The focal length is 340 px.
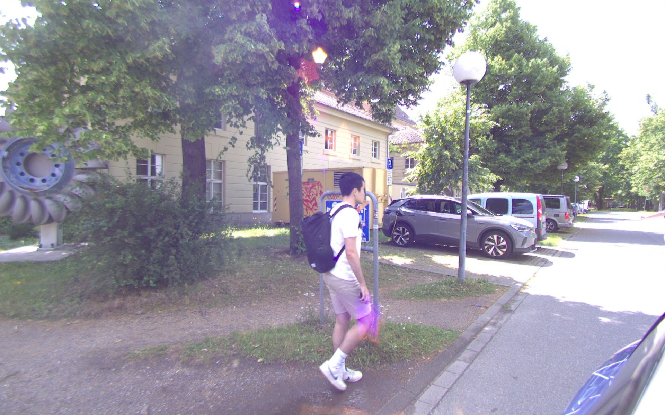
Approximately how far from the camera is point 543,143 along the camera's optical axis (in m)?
20.1

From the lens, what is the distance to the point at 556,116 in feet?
62.6

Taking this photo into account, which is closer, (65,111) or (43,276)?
(65,111)

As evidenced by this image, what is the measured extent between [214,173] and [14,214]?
12.0 meters

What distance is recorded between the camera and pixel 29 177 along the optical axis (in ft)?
23.8

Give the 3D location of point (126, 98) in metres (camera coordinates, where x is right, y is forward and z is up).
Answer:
(-2.52, 4.31, 1.26)

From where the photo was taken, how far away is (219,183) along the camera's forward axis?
19.0m

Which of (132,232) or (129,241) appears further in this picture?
(132,232)

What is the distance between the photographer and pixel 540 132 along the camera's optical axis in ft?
72.6

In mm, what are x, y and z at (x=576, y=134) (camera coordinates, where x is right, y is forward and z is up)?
(14162, 19569, 3793)

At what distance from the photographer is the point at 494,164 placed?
19.4 m

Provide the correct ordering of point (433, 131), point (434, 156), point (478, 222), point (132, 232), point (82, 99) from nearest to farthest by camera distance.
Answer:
point (82, 99)
point (132, 232)
point (478, 222)
point (434, 156)
point (433, 131)

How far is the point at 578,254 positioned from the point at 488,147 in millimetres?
10318

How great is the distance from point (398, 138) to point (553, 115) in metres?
24.0

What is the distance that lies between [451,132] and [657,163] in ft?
67.7

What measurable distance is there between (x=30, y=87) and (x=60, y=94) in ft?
0.93

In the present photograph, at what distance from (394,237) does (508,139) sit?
13539 millimetres

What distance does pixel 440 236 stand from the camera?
10.1 m

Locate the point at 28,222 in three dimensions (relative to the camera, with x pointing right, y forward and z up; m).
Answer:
(-6.44, 7.38, -0.38)

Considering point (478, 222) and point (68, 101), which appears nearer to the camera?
point (68, 101)

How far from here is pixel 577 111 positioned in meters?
21.4

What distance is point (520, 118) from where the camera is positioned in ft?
63.8

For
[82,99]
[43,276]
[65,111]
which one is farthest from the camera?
[43,276]
